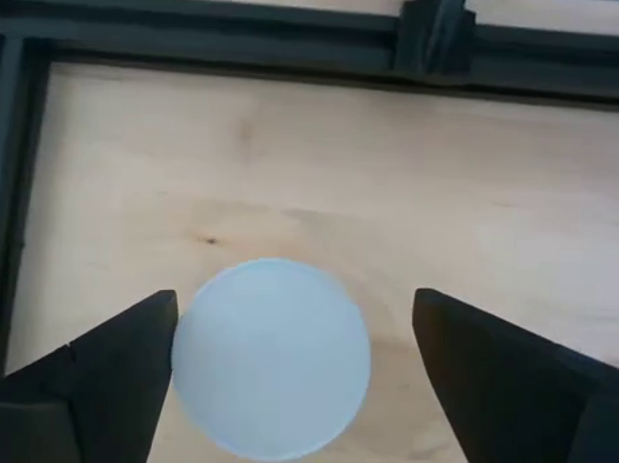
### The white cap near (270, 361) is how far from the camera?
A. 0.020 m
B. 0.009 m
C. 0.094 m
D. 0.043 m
C

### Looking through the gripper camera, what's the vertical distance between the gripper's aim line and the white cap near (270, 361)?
Down: 0.004 m

